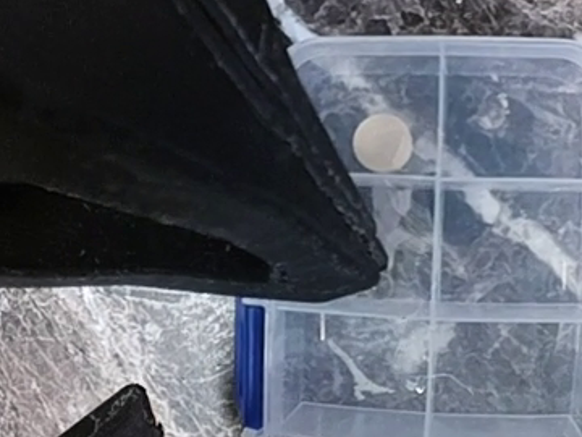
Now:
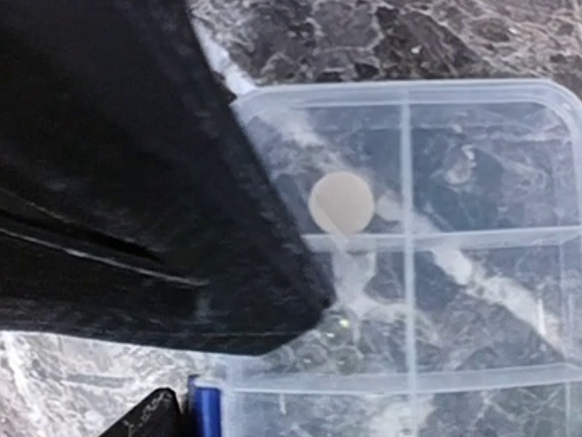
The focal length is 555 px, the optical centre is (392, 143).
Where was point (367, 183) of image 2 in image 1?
[407, 125]
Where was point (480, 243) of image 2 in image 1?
[508, 187]
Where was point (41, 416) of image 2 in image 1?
[105, 328]
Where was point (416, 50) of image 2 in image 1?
[459, 1]
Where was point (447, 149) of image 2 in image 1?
[483, 96]
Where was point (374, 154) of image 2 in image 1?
[415, 98]
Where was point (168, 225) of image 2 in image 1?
on the gripper
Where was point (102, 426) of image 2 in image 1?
[159, 337]
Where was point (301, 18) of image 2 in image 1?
out of view
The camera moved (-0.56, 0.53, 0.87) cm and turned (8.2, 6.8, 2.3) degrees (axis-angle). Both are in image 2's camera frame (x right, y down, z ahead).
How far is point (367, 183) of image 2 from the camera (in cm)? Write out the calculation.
In image 1: (407, 125)
Lens distortion: small
Corrected for the turn = (407, 125) rotated by (-8.2, -6.8, -2.3) degrees = (342, 206)
Disparity in x = 342 − 367 = -25 px
Pixels from centre = 342 − 392 = -50 px
Depth = (focal length × move right − pixels from centre × move ahead) / disparity = (555 × (-0.56) − (-50) × 0.87) / (-25) = (-310.8 − (-43.5)) / (-25) = -267.3 / (-25) = 10.7 cm
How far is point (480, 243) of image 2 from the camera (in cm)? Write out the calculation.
In image 1: (508, 187)
Lens distortion: small
Corrected for the turn = (508, 187) rotated by (-8.2, -6.8, -2.3) degrees = (446, 264)
Disparity in x = 446 − 480 = -34 px
Pixels from centre = 446 − 392 = 54 px
Depth = (focal length × move right − pixels from centre × move ahead) / disparity = (555 × (-0.56) − 54 × 0.87) / (-34) = (-310.8 − 46.98) / (-34) = -357.78 / (-34) = 10.5 cm
